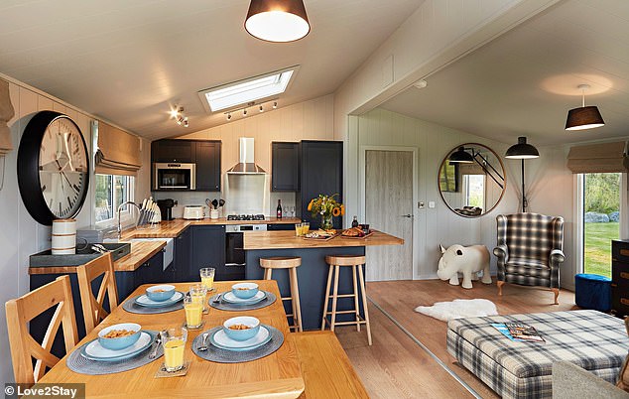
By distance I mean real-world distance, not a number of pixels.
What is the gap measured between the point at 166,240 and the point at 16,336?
277 cm

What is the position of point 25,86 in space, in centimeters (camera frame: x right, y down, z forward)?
(-180, -70, 226)

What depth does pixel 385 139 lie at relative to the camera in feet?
18.3

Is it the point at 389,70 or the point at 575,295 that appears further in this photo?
the point at 575,295

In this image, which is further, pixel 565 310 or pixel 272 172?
pixel 272 172

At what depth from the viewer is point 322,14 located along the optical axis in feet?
9.14

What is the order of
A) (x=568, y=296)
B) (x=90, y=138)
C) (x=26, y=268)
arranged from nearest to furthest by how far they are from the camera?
(x=26, y=268) < (x=90, y=138) < (x=568, y=296)

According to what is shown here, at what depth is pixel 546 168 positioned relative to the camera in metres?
5.55

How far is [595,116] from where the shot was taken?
315cm

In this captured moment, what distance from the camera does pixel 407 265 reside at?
5.68m

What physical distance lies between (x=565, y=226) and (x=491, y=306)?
6.42ft

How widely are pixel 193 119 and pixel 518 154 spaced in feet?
14.0

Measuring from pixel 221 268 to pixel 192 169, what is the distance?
1548 mm

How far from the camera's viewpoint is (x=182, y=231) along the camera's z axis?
4.65m

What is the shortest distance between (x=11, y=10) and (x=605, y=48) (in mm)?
3636

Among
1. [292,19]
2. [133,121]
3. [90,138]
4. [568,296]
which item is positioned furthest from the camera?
[568,296]

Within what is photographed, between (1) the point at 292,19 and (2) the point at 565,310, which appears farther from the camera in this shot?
(2) the point at 565,310

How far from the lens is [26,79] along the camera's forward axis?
2205 millimetres

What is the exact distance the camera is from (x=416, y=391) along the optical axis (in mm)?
2555

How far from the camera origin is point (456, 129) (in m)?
5.80

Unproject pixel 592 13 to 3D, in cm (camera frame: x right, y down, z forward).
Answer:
(178, -119, 233)

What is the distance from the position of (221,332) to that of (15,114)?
1.88 meters

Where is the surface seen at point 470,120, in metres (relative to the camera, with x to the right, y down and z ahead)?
(2.23, -1.12, 5.19)
